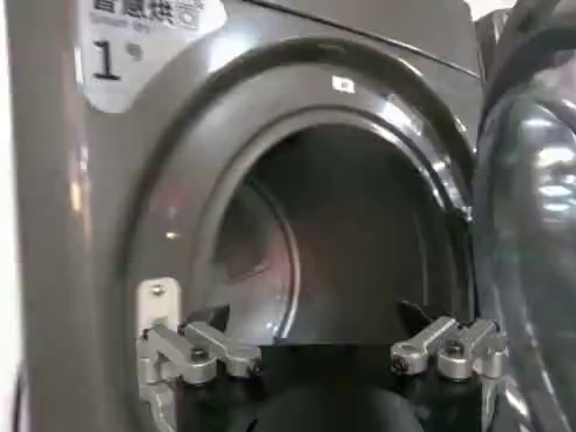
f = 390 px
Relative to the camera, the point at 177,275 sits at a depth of 34.3 centimetres.
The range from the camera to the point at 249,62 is 38.5 centimetres.
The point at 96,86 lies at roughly 30.8 centimetres from the camera.
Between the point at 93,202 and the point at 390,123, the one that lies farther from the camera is the point at 390,123.
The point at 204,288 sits 35.8 centimetres from the camera.
